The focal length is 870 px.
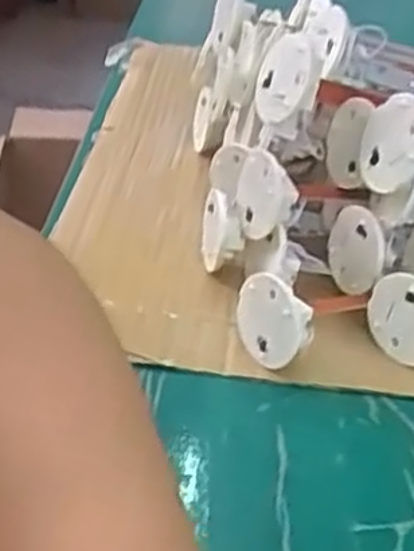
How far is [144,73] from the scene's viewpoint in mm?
708

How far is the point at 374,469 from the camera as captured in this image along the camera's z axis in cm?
32.1

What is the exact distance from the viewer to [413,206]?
384 mm

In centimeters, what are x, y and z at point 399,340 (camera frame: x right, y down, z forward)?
(8.1, 2.9, 38.1)

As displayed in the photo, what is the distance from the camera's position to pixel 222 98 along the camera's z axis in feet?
1.587

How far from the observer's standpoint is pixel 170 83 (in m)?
0.661

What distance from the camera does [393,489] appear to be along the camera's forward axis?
0.312 m

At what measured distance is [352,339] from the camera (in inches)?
15.16

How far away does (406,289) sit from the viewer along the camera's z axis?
0.365 meters

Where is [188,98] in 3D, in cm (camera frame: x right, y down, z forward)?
(-1.3, -11.8, 60.5)

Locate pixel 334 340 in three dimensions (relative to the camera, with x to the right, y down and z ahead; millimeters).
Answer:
(54, 29, 381)

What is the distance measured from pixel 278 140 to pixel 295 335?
0.373 ft

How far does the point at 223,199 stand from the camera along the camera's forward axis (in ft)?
1.372

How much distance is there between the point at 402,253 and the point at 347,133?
60 millimetres
